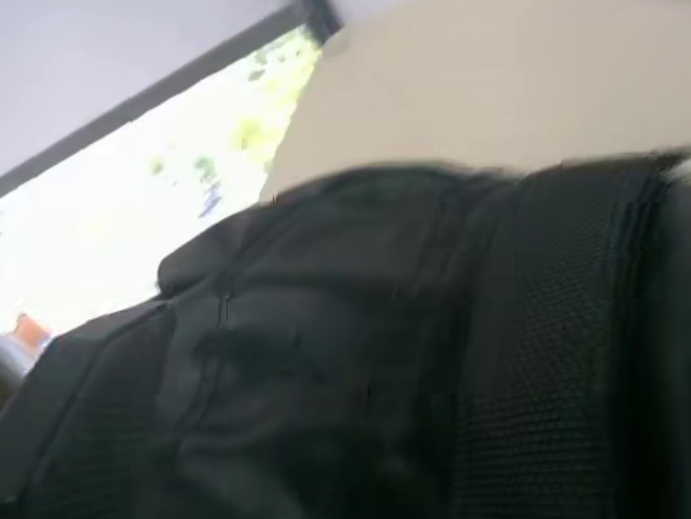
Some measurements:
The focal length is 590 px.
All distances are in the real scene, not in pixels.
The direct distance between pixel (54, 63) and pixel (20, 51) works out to 1.9 inches.
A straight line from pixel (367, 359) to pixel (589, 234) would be 2.0 inches long.
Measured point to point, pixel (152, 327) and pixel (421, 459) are 2.0 inches apart.
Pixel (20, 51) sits 31.6 inches from the camera.
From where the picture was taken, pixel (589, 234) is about 3.5 inches away.
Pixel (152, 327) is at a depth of 3.6 inches.
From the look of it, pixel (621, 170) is 3.8 inches from the camera.
